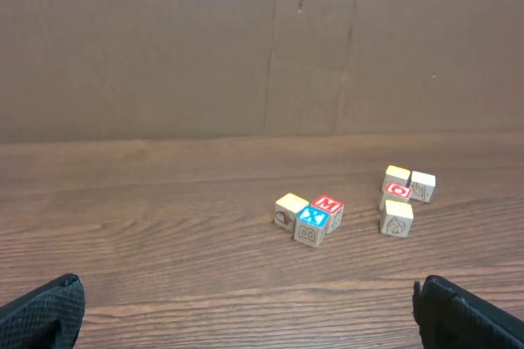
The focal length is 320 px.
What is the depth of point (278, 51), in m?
0.569
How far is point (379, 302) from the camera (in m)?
0.298
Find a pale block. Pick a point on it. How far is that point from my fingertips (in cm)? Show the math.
Where the fingertips would meet: pixel (243, 292), depth: about 9.5 cm
Pale block: pixel (397, 217), depth: about 37.0 cm
Forward = object depth - fingertip depth = 37.0 - 9.5 = 27.5 cm
Right of the fingertips: about 17.6 cm
Down from the fingertips: about 1.1 cm
Straight-line distance = sqrt(forward^2 + right^2 + down^2) = sqrt(27.5^2 + 17.6^2 + 1.1^2) = 32.7 cm
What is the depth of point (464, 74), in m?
0.647
